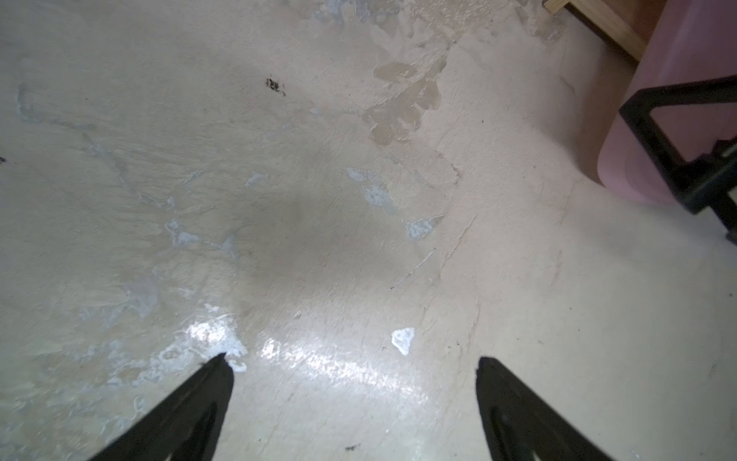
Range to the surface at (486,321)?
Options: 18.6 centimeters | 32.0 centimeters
18.6 centimeters

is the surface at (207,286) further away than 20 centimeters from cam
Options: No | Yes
No

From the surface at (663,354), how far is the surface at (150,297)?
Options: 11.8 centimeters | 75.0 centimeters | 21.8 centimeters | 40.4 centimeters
40.4 centimeters

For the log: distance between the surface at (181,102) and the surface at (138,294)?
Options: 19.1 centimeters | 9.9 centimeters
9.9 centimeters

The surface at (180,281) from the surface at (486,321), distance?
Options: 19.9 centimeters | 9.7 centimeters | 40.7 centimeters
19.9 centimeters

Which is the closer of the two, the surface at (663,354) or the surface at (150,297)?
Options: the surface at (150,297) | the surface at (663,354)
the surface at (150,297)

